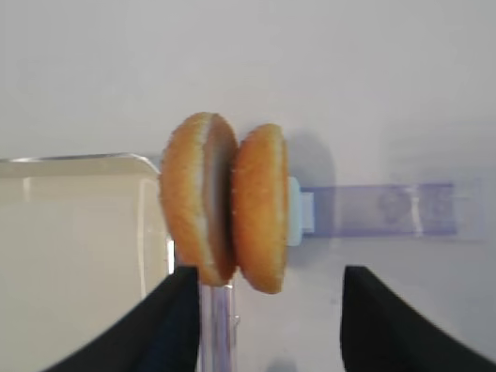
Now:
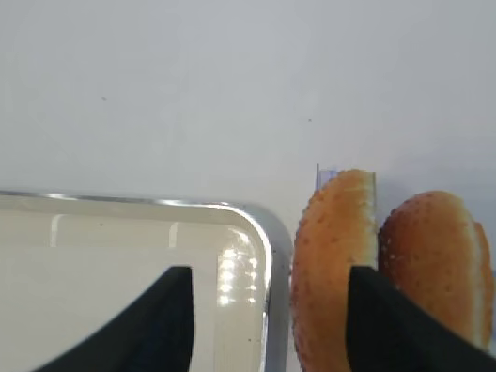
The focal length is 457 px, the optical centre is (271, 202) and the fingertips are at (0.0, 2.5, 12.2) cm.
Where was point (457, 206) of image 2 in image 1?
[272, 131]
